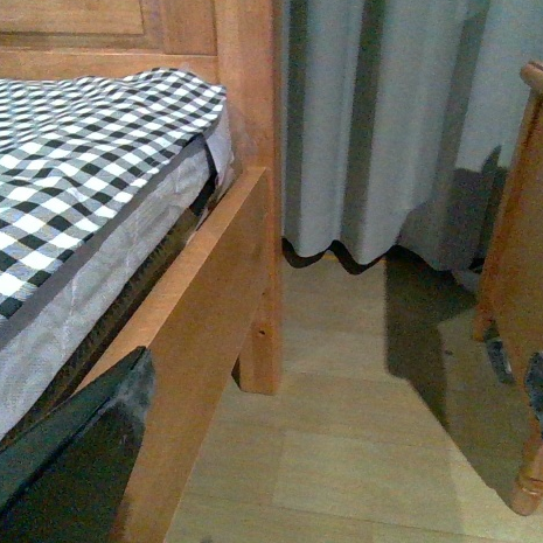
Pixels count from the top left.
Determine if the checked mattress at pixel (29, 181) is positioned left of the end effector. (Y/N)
Y

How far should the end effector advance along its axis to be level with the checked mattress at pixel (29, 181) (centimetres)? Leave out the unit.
16.8

